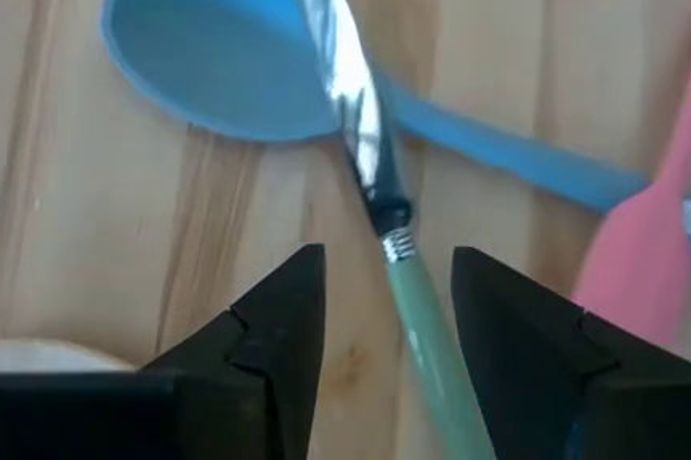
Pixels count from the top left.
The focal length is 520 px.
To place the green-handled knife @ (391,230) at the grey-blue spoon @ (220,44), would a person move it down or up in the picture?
Up.
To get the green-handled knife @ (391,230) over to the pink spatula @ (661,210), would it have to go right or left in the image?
Right.
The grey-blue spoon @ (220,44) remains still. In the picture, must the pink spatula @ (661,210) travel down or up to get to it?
Up.
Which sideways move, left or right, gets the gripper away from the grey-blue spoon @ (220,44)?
Right.
